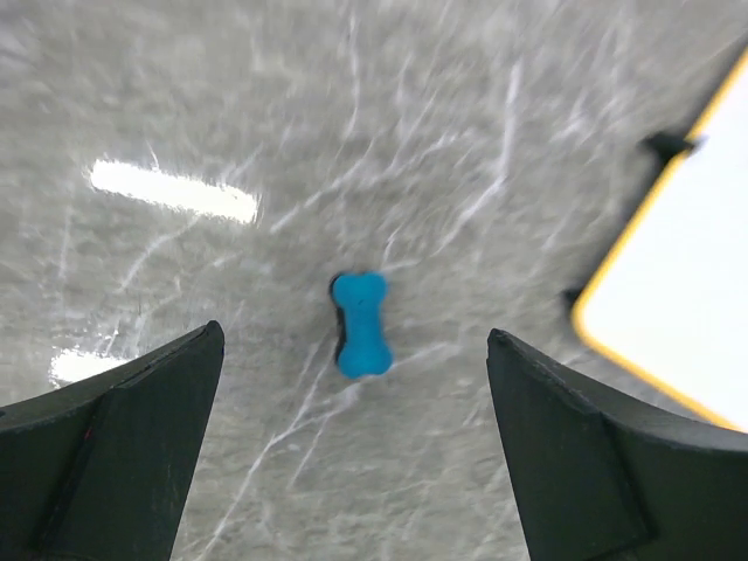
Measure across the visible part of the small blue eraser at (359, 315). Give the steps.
Actual size ~ 7.2 cm
Edges: (356, 272), (365, 376)
Size in pixels = sqrt((365 - 356)**2 + (376 - 272)**2) = 104 px
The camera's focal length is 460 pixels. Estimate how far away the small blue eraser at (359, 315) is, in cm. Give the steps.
Depth = focal length * actual size / size in pixels = 460 * 7.2 / 104 = 31.8 cm
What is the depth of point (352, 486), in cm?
34.5
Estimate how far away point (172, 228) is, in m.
0.295
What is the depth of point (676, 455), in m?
0.061
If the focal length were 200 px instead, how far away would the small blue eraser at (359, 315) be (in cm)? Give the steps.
Depth = focal length * actual size / size in pixels = 200 * 7.2 / 104 = 13.8 cm
